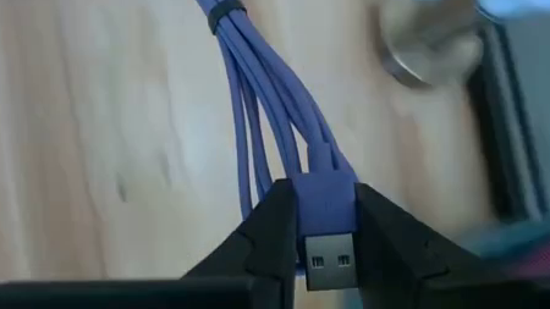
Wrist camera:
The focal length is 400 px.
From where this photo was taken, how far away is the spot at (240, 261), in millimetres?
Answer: Its depth is about 64 mm.
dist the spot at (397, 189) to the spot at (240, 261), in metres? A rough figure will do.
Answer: About 0.26 m.
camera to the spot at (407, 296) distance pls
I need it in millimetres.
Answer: About 64 mm.
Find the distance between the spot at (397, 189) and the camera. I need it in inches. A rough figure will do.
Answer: I'd estimate 12 in.
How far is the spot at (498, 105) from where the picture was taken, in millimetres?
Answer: Somewhere near 344 mm.
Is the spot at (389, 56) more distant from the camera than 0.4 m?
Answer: No.
